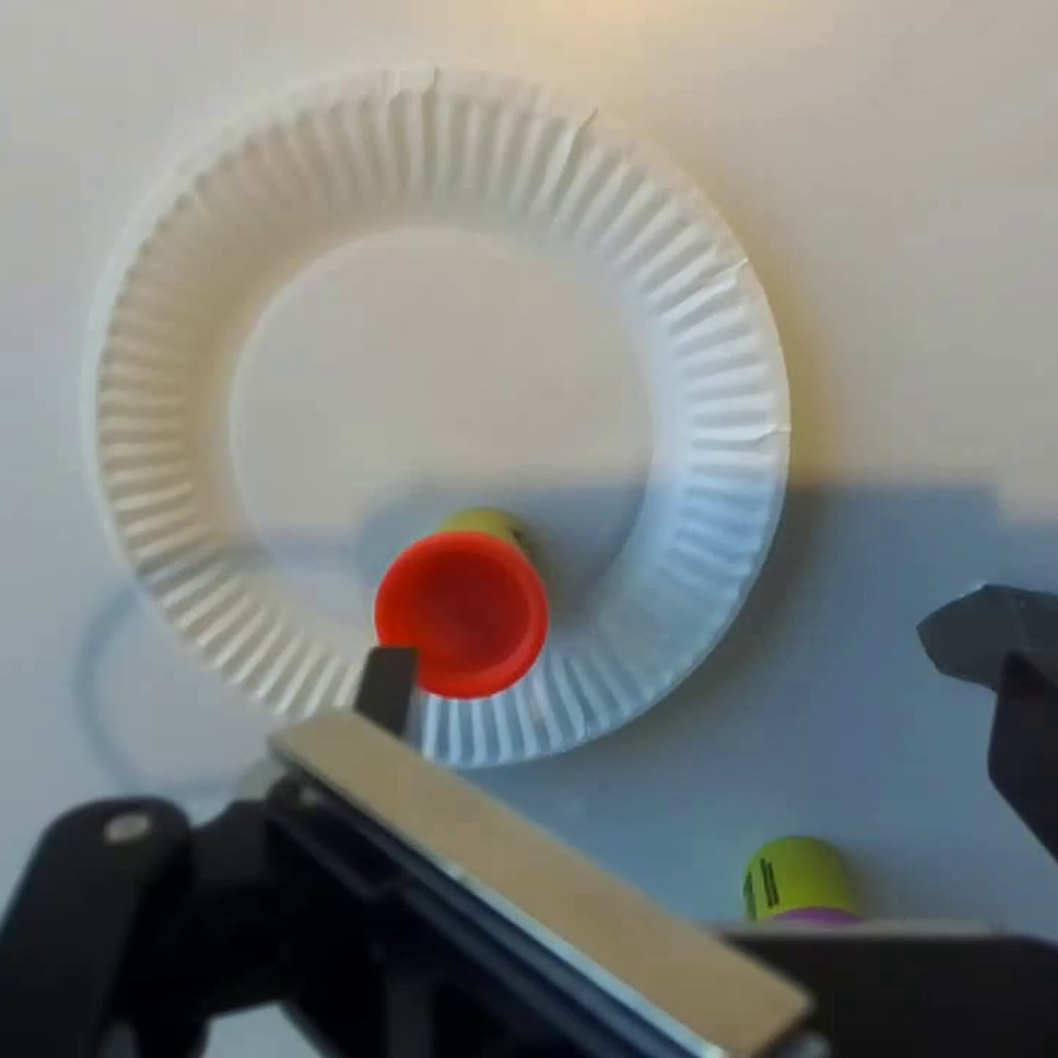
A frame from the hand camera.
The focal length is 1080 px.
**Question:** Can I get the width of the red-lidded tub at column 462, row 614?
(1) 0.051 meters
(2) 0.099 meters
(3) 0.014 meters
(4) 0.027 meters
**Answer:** (1) 0.051 meters

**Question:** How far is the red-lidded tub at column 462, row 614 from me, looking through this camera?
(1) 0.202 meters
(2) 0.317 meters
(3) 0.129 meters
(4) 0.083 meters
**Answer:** (2) 0.317 meters

